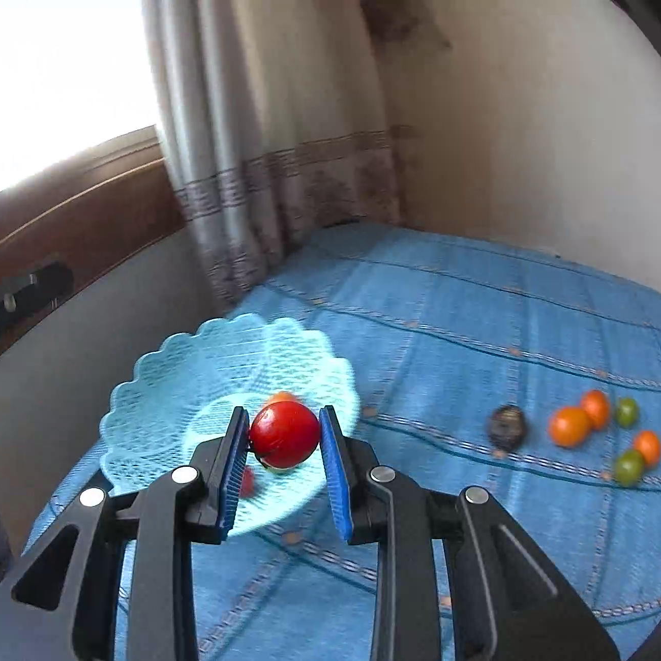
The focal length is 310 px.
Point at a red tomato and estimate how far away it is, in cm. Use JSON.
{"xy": [285, 432], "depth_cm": 11.1}
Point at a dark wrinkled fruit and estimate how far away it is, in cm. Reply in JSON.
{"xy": [508, 425], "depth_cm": 19.8}
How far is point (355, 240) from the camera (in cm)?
52.0
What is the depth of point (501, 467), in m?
0.19
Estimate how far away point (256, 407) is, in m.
0.29
